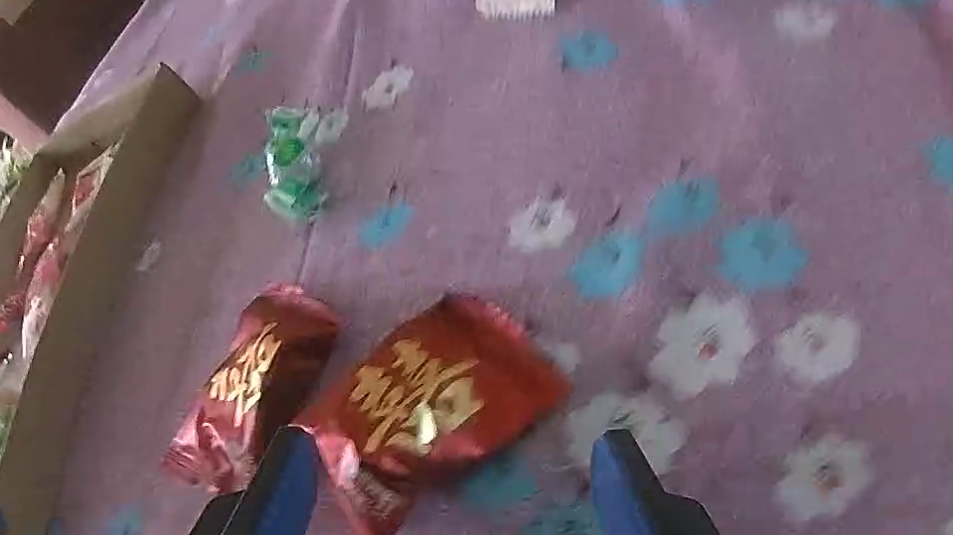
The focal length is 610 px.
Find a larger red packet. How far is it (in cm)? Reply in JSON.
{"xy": [441, 381], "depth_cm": 14.5}
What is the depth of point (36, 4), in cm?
115.8
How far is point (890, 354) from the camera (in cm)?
11.1
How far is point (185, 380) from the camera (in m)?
0.231
